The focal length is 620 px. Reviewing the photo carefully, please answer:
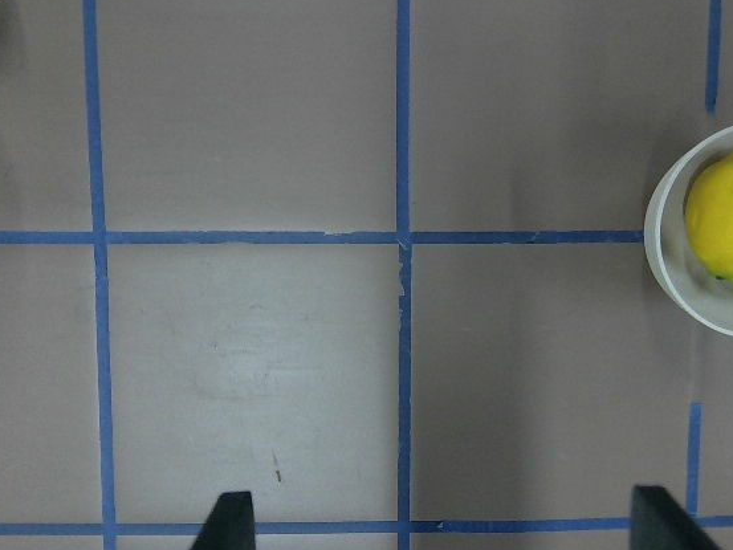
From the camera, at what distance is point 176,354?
51.4cm

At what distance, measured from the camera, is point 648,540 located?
127mm

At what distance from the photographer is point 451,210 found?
0.49 meters

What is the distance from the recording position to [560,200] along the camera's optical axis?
48.8 cm

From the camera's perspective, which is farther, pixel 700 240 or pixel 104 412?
pixel 104 412

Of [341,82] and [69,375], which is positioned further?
[69,375]

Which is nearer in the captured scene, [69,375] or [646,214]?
[646,214]

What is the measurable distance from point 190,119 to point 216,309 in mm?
151

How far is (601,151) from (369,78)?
19.1 cm

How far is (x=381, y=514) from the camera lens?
523 mm

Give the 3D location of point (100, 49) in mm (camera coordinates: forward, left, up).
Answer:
(487, 205, 174)

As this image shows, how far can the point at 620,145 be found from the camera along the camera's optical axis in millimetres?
481

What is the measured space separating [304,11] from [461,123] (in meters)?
0.15

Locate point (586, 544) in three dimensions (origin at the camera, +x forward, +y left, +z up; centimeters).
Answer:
(52.1, -18.9, -23.1)

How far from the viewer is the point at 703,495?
0.51m

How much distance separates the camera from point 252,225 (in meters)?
0.50

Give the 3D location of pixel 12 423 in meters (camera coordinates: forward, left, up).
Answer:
(0.527, 0.293, -0.123)

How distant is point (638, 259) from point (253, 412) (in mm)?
339

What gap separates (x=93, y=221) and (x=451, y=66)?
1.011 ft

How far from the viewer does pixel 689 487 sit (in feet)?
1.68

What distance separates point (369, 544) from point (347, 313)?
20.0 centimetres
